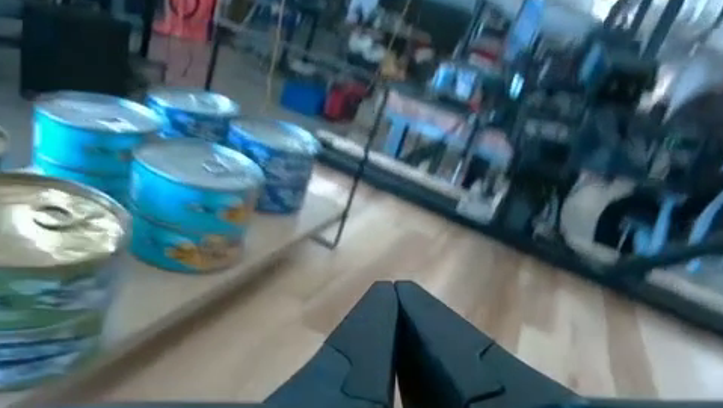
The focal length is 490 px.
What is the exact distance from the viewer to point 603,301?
0.609 m

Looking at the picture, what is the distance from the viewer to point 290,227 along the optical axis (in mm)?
435

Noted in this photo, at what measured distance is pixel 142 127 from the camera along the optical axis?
1.177 ft

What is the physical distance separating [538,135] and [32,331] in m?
0.500

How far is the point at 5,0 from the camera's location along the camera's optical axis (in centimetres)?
304.4

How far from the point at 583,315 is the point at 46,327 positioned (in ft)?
1.733

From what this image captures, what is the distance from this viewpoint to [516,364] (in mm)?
67

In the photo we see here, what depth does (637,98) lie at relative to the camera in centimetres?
51.0

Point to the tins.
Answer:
[3, 271]

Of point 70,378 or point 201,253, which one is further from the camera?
point 201,253

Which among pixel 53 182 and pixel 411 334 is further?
pixel 53 182

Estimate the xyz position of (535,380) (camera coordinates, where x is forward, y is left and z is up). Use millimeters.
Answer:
(63, -22, -23)

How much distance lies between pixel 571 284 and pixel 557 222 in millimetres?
98

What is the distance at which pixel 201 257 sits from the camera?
0.316 metres

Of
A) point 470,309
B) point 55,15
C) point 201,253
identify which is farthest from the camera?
point 55,15

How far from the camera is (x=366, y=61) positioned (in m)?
4.380

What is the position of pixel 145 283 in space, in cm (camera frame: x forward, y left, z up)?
(29.8, 13.3, -4.9)

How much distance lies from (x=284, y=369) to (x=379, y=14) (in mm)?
4268
